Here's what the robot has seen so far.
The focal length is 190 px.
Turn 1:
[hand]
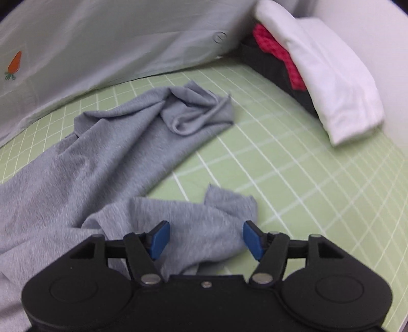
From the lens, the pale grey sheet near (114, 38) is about twenty-six centimetres away.
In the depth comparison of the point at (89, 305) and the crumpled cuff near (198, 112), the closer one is the point at (89, 305).
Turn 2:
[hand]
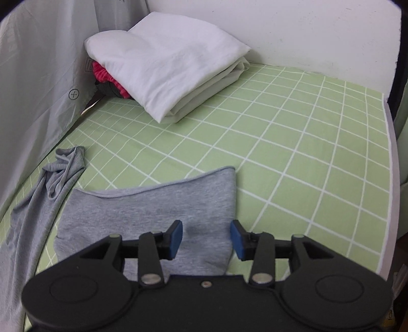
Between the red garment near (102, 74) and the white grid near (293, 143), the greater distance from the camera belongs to the red garment.
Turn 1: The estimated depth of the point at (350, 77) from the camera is twenty-six centimetres.
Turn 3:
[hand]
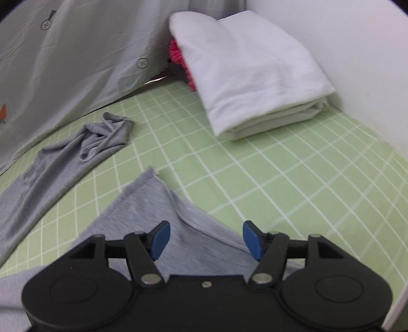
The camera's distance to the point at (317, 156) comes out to twenty-four centimetres.
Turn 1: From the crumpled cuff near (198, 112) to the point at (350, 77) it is thirty-two centimetres.
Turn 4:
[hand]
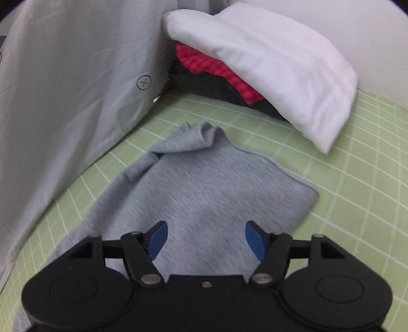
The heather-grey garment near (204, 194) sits twenty-two centimetres from the camera.
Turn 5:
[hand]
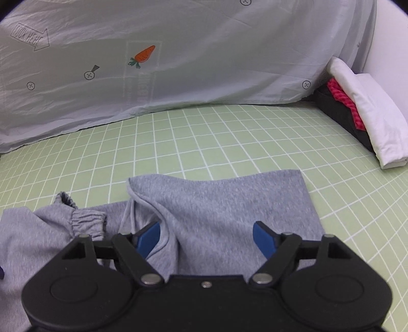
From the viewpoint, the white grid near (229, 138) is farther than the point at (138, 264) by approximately thirty centimetres.
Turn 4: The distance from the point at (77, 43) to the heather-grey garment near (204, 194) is thirty-one centimetres.
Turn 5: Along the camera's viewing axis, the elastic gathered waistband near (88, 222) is sixteen centimetres out.
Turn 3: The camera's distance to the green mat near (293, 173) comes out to twenty-two centimetres.
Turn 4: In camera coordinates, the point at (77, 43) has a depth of nineteen centimetres.
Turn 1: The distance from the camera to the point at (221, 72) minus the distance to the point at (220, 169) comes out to sixteen centimetres.
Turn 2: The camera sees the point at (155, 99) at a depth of twenty-five centimetres.
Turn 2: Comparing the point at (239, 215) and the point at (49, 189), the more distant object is the point at (49, 189).
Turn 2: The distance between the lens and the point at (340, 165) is eighteen centimetres.
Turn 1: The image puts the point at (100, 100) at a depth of thirty centimetres.
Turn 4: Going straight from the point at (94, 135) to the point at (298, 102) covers thirty-four centimetres.
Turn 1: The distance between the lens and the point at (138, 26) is twenty-seven centimetres.
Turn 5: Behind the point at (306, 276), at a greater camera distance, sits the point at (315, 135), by thirty-four centimetres.
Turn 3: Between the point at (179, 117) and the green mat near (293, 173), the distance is twenty-two centimetres.
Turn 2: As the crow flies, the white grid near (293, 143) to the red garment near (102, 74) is forty centimetres.
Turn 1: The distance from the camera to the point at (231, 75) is thirty-seven centimetres.
